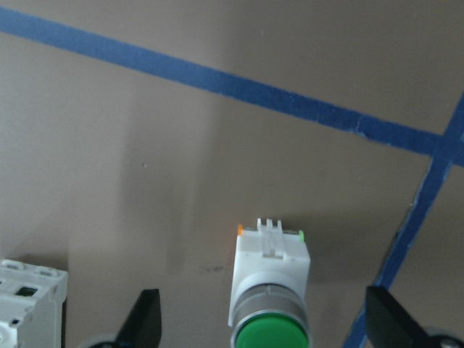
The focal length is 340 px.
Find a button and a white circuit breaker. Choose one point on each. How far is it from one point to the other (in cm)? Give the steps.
Button: pixel (270, 286), depth ≈ 12.2 cm
White circuit breaker: pixel (29, 304), depth ≈ 14.8 cm
Gap across the image ≈ 10.6 cm
Depth gap = 14.8 − 12.2 = 2.6 cm
Straight-line distance = √(gap across the image² + depth gap²) = √(10.6² + 2.6²) = 10.9 cm
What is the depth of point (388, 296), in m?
0.132
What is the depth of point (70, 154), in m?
0.158
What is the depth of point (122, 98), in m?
0.150
